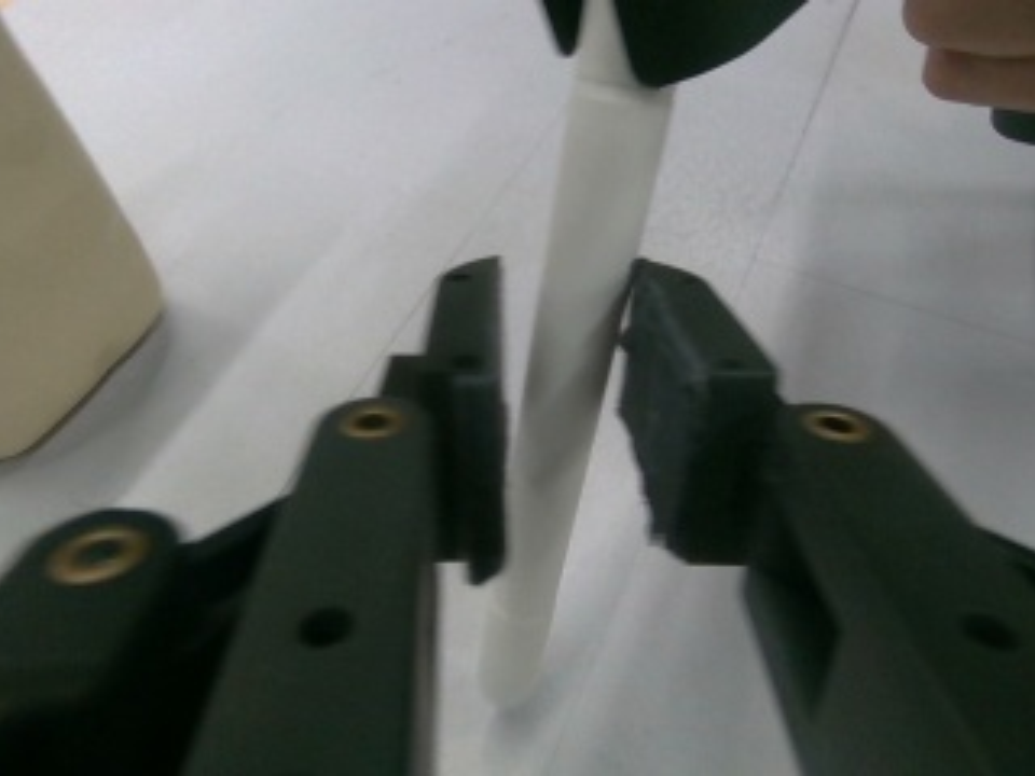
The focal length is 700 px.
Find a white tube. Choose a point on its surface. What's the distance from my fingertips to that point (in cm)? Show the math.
Where the fingertips would meet: at (548, 357), depth ~ 10.8 cm
White tube: at (606, 253), depth ~ 9.7 cm
Ahead = object depth - fingertip depth = 9.7 - 10.8 = -1.1 cm
Right of the fingertips ~ 0.7 cm
Down from the fingertips ~ -1.4 cm
Distance = sqrt(ahead**2 + right**2 + down**2) = sqrt((-1.1)**2 + 0.7**2 + (-1.4)**2) = 1.9 cm
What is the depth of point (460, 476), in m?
0.09
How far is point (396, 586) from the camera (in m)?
0.06
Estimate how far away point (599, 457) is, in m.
0.19
